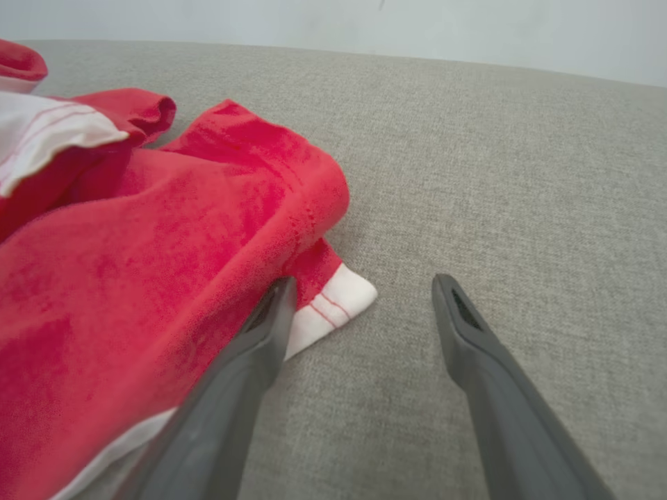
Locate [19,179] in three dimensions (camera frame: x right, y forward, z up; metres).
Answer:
(-0.092, 0.109, 0.020)

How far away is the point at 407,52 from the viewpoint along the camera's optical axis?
1.462ft

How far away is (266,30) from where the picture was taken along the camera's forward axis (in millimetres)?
493

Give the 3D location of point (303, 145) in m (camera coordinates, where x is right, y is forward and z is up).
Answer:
(-0.010, 0.129, 0.038)

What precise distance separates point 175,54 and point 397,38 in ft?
0.91

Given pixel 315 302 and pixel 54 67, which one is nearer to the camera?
pixel 315 302

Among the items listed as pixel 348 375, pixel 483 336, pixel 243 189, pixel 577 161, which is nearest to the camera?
pixel 483 336

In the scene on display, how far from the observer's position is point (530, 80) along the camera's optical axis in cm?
22.5

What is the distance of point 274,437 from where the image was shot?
9.3 centimetres

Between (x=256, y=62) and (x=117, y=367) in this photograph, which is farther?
(x=256, y=62)

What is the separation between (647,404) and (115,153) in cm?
19.2

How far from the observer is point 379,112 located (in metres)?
0.20

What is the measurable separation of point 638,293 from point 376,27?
45.1 cm

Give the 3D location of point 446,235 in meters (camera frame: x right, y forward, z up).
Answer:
(0.044, 0.129, 0.006)

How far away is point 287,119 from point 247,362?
0.15 m

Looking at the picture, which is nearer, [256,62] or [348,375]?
[348,375]

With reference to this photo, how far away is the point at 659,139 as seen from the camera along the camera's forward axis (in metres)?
0.17

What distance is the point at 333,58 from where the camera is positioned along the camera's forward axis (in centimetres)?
27.6

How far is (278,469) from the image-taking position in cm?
8.8

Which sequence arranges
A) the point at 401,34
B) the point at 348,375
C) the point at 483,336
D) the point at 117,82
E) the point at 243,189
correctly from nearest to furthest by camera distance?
the point at 483,336
the point at 348,375
the point at 243,189
the point at 117,82
the point at 401,34

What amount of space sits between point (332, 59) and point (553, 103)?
16.6 centimetres

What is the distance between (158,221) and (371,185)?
0.09m

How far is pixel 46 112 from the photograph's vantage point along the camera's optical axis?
118mm
